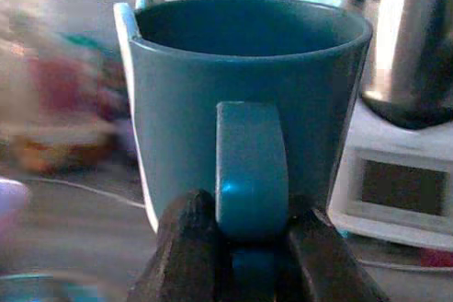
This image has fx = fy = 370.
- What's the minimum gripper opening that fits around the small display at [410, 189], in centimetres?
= 4.9
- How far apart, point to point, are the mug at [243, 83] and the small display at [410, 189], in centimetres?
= 38.2
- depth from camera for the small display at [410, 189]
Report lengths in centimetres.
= 41.0
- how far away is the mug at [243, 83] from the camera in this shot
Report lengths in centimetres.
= 9.3
